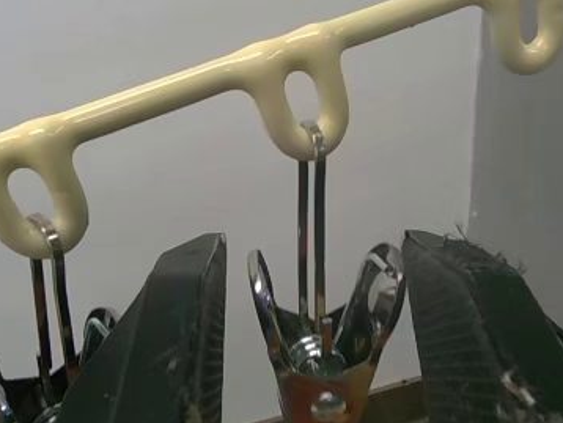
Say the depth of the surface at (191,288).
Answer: 3.1 in
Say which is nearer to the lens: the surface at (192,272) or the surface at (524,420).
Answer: the surface at (524,420)
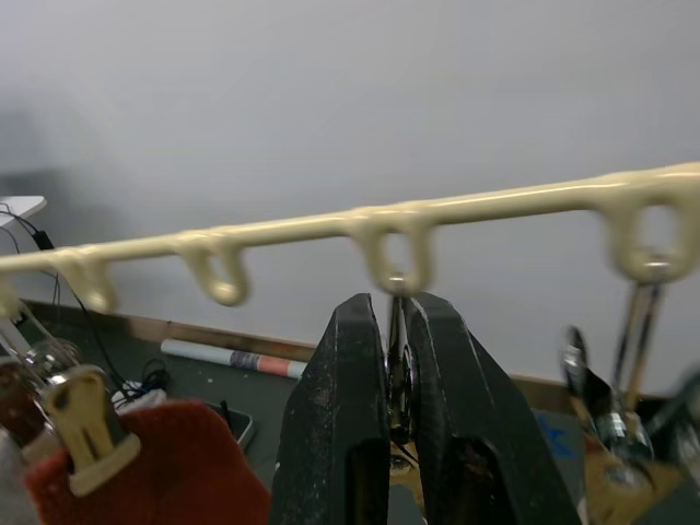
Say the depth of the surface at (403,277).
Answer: 3.6 in
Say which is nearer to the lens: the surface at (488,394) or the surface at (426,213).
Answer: the surface at (488,394)
